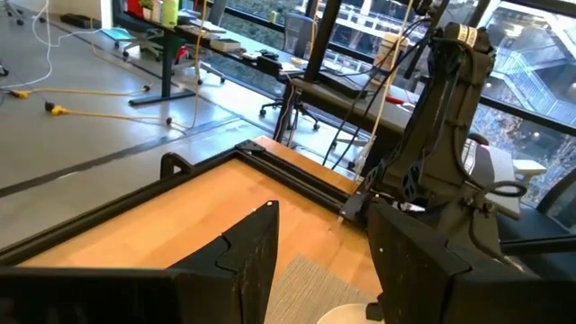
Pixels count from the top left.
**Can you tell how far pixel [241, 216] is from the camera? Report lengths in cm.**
57.7 cm.

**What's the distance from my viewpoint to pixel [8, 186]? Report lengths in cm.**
167.2 cm.

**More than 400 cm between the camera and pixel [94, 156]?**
No.

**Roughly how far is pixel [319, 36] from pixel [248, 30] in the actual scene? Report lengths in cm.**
306.5 cm.

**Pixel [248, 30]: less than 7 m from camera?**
Yes.

